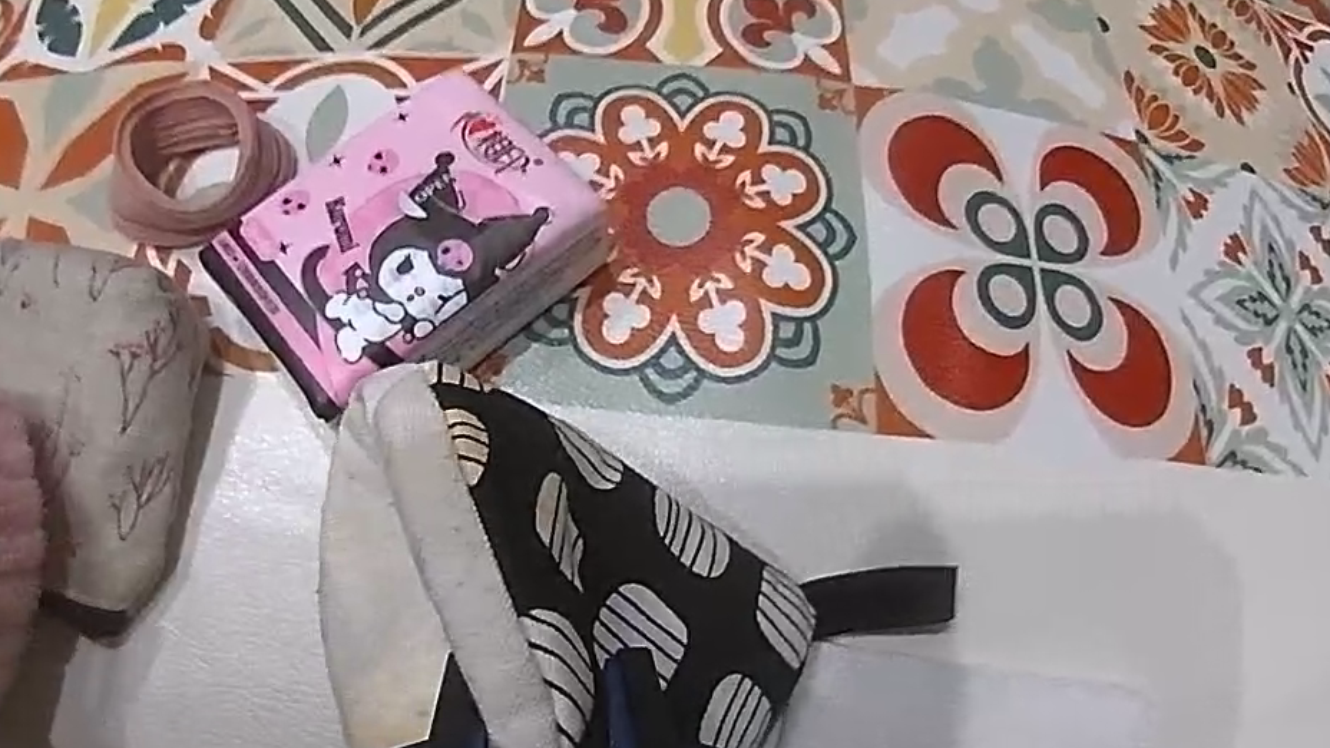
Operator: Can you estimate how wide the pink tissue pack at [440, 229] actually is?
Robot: Looks like 0.07 metres.
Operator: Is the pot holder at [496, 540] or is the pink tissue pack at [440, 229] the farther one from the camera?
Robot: The pink tissue pack is further.
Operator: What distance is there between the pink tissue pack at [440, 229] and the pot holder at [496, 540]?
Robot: roughly 0.08 metres
